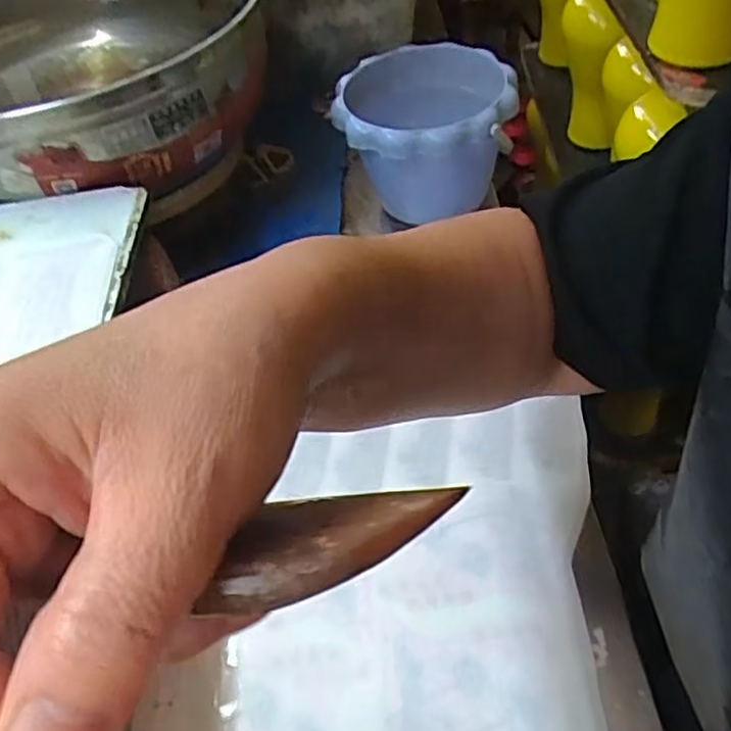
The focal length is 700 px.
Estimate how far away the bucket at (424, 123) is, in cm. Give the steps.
Opposite edges: (330, 109), (519, 109)
True span ≈ 17.7 cm
Span in the image = 519 - 330 = 189 px
Distance from the camera = focal length · true span / span in the image = 700 · 17.7 / 189 = 65.6 cm
